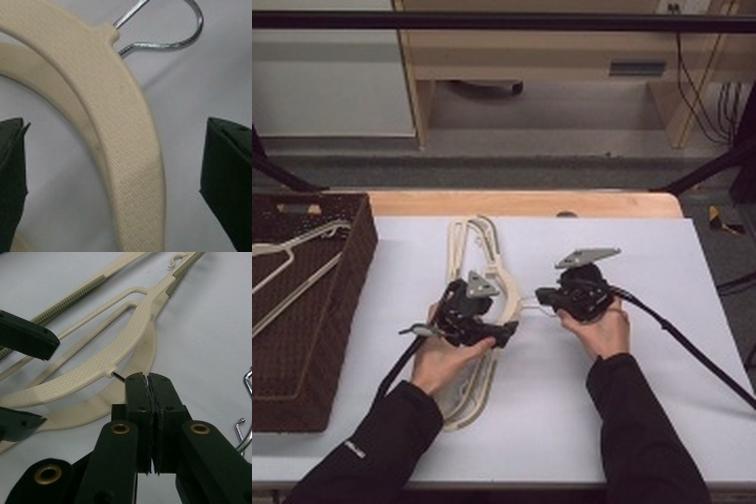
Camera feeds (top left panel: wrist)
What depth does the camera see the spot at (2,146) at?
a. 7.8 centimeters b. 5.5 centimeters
a

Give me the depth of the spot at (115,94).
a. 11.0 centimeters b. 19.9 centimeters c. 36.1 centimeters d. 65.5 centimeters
a

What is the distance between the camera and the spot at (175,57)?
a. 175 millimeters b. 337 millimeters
a

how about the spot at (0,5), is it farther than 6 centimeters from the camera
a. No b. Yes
b

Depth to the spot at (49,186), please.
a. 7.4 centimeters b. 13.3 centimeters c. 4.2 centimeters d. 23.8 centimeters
b

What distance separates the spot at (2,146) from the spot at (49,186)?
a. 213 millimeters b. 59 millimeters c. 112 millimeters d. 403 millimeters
b

